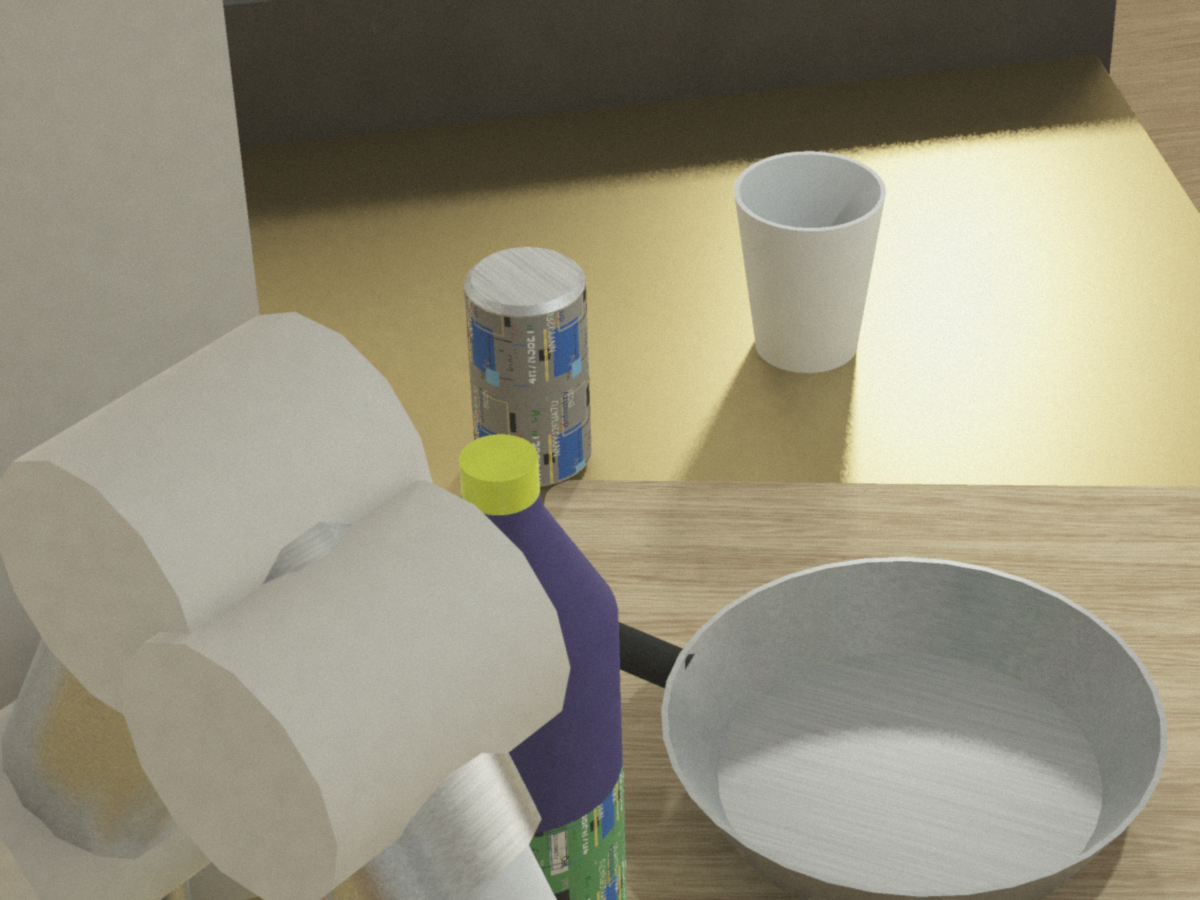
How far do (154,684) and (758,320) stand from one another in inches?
30.67

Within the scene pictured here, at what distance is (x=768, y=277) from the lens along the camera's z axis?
1607 mm

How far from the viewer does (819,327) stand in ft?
5.32

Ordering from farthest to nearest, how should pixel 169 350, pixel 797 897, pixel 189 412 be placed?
1. pixel 797 897
2. pixel 169 350
3. pixel 189 412

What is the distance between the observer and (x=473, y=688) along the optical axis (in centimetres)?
91.6

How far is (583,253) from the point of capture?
1.76 meters

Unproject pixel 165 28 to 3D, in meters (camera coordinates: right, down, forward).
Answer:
(-0.162, -0.157, 1.047)

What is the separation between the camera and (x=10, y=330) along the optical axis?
3.607ft

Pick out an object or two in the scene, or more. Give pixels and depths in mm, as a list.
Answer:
- can (531,355): 1505 mm

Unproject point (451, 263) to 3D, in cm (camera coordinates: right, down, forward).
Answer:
(-9.3, -11.7, 175.2)

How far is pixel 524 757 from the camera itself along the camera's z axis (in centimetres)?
109.9

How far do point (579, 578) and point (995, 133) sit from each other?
0.86m

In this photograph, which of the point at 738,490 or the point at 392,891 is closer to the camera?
the point at 392,891

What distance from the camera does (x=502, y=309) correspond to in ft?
4.89

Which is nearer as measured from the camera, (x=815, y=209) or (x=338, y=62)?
(x=815, y=209)

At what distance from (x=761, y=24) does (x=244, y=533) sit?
1052 millimetres

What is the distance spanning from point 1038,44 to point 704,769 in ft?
2.52

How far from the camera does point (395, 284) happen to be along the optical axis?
173.4cm
